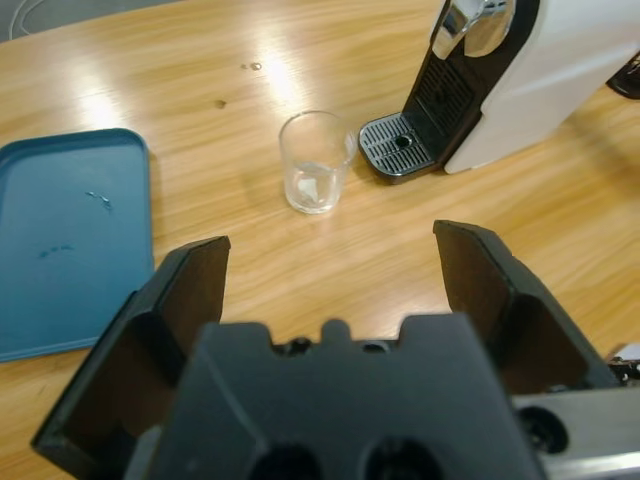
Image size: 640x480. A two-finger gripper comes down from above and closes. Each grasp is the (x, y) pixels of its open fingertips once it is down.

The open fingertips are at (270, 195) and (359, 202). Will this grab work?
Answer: No

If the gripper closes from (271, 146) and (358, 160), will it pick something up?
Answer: Yes

